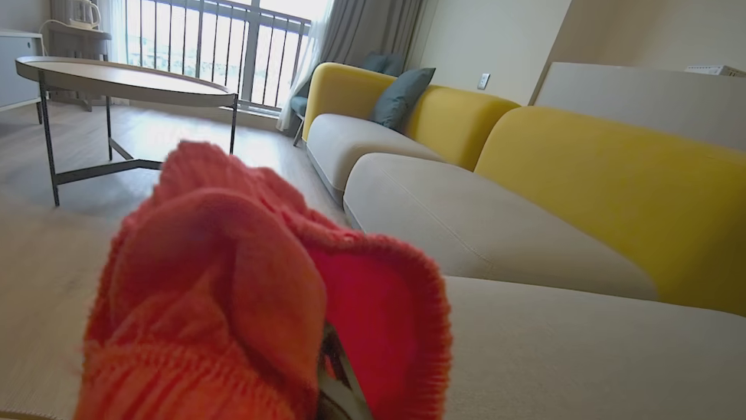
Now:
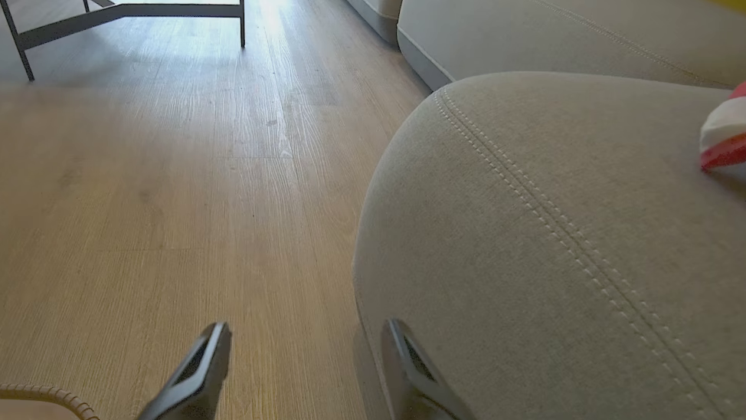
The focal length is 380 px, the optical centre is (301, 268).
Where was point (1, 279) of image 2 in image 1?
[9, 353]
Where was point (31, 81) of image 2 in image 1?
[57, 206]
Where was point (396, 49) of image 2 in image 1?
[343, 211]
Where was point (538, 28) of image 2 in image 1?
[412, 221]
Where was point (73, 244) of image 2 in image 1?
[67, 334]
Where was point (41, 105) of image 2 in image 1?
[62, 226]
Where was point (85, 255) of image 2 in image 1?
[75, 343]
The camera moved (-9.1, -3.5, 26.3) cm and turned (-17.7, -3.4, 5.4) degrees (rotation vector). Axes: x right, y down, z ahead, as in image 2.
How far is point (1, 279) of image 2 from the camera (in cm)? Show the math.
Same point in image 1: (9, 353)
Lens distortion: small
Corrected for the turn = (9, 353) rotated by (17.7, 3.4, -5.4) degrees = (54, 257)
Shift in x = 54 - 1 = 53 px
Pixels from centre = 54 - 301 = -247 px
Depth = (focal length × move right - pixels from centre × move ahead) / shift = (380 × (-9.1) - (-247) × 26.3) / 53 = (-3458 - (-6496.1)) / 53 = 3038.1 / 53 = 57.3 cm
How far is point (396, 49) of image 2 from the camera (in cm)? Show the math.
Same point in image 1: (343, 211)
Lens distortion: small
Corrected for the turn = (343, 211) rotated by (17.7, 3.4, -5.4) degrees = (360, 74)
Shift in x = 360 - 396 = -36 px
Pixels from centre = 360 - 301 = 59 px
Depth = (focal length × move right - pixels from centre × move ahead) / shift = (380 × (-9.1) - 59 × 26.3) / (-36) = (-3458 - 1551.7) / (-36) = -5009.7 / (-36) = 139.2 cm
